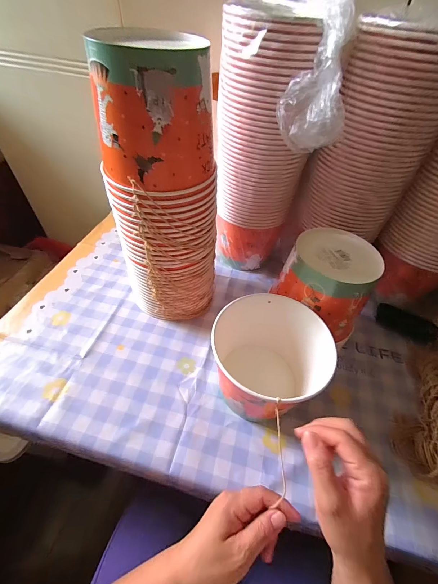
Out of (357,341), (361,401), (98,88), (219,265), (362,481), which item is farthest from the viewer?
(219,265)

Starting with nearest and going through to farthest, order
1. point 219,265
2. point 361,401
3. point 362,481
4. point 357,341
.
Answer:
point 362,481 → point 361,401 → point 357,341 → point 219,265

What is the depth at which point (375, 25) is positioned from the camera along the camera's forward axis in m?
0.32

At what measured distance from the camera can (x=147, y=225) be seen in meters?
0.36

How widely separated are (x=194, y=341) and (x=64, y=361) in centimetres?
22.7

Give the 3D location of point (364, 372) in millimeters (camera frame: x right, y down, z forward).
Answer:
(264, 146, 474)

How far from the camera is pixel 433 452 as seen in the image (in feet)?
1.21

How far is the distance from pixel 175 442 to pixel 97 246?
0.51 meters

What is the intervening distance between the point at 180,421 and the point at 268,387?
151mm

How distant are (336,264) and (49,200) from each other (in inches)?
41.59

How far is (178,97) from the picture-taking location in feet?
0.90

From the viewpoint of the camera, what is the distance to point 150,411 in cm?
40.5

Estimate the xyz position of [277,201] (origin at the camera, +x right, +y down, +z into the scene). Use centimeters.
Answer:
(11.1, -17.0, 49.1)

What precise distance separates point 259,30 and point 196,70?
0.399 ft

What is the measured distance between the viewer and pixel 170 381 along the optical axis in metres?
0.44

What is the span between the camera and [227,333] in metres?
0.41

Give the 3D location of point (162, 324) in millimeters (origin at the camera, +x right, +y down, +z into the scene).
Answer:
(-112, 65, 516)

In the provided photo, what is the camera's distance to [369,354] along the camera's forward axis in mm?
507

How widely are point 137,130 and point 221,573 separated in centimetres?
45.2

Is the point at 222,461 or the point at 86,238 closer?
the point at 222,461

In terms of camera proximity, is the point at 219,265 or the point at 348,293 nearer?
the point at 348,293

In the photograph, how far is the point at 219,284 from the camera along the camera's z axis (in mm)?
597
